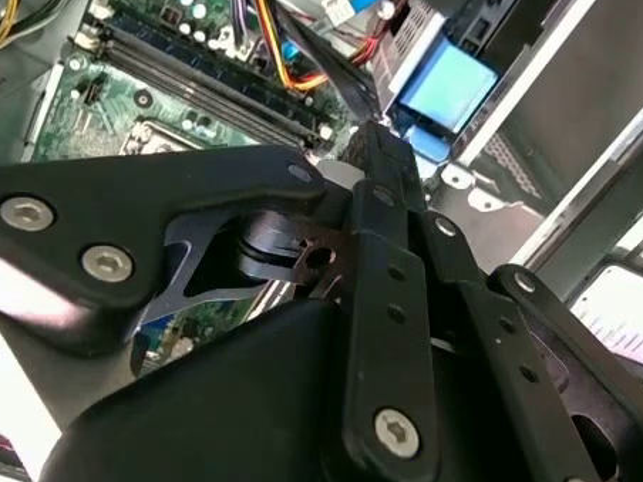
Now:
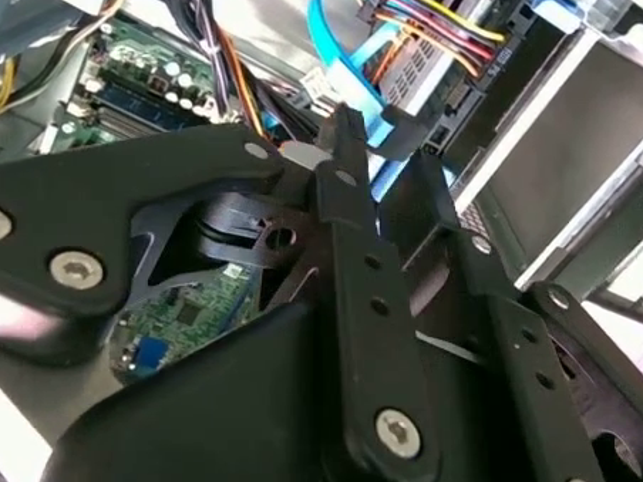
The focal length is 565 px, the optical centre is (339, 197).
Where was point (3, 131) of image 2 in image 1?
[6, 65]
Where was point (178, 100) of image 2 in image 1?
[192, 32]
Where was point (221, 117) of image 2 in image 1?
[237, 48]
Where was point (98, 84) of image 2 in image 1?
[108, 11]
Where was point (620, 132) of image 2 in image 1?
out of view
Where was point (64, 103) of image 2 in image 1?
[72, 37]
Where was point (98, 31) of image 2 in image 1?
out of view
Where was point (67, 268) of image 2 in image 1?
on the gripper
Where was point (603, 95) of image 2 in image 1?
out of view
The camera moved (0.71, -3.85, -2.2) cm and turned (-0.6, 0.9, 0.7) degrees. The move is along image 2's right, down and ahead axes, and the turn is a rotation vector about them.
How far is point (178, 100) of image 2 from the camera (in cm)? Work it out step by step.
In image 1: (192, 32)
Lens distortion: small
With the camera's turn undone = (192, 32) rotated by (0.6, -0.9, -0.7) degrees = (180, 27)
Parallax in y = 27 − 100 = -73 px
Pixels from centre = 27 − 197 = -170 px
Depth = (focal length × move down − pixels from centre × move ahead) ÷ parallax = (565 × (-3.85) − (-170) × (-2.2)) ÷ (-73) = (-2175.25 − 374) ÷ (-73) = -2549.25 ÷ (-73) = 34.9 cm
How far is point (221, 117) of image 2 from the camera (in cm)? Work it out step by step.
In image 1: (237, 48)
Lens distortion: small
With the camera's turn undone = (237, 48) rotated by (0.6, -0.9, -0.7) degrees = (226, 43)
Parallax in y = 43 − 117 = -74 px
Pixels from centre = 43 − 197 = -154 px
Depth = (focal length × move down − pixels from centre × move ahead) ÷ parallax = (565 × (-3.85) − (-154) × (-2.2)) ÷ (-74) = (-2175.25 − 338.8) ÷ (-74) = -2514.05 ÷ (-74) = 34.0 cm
